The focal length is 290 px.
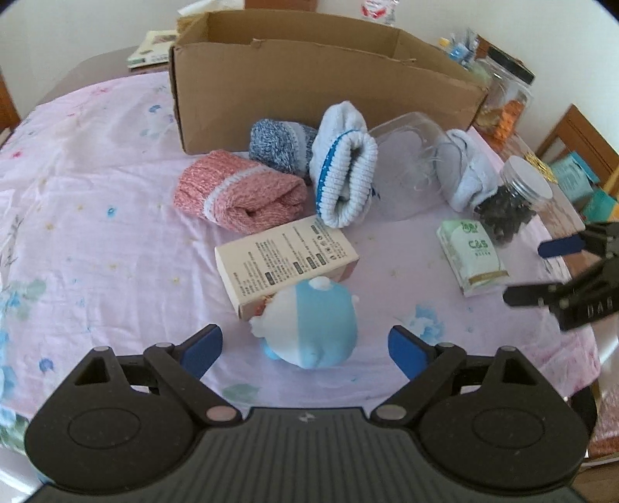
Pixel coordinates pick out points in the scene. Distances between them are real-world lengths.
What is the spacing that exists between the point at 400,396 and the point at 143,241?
18.9 cm

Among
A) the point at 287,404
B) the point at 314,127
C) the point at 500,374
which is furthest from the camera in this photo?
the point at 314,127

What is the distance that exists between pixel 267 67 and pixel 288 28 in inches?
8.59

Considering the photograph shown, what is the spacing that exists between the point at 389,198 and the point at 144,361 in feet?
0.645

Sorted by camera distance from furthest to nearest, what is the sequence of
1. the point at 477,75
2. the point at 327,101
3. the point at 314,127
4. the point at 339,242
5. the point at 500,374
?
the point at 477,75, the point at 314,127, the point at 327,101, the point at 339,242, the point at 500,374

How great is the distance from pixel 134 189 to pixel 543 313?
379 mm

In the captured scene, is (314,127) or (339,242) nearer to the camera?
(339,242)

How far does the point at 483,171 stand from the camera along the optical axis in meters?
0.192

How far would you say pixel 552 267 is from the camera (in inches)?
9.09

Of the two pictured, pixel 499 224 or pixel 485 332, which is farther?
pixel 499 224

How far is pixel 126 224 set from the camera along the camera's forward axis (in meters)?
0.187

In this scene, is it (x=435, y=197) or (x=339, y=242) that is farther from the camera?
(x=435, y=197)

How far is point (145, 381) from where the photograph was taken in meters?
0.079

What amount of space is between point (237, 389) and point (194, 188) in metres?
0.128

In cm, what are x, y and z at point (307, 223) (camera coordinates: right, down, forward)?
(0.1, -2.3, 18.0)

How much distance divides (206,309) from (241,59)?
175 mm

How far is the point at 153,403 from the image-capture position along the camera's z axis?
0.054 metres

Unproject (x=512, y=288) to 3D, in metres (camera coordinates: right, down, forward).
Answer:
(0.157, 0.022, 0.177)

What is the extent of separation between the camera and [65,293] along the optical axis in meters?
0.148

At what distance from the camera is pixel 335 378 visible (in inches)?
5.96

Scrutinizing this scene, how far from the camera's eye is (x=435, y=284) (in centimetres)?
19.7

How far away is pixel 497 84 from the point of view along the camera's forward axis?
311 millimetres

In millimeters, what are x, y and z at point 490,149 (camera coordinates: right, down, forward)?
(279, -167, 347)
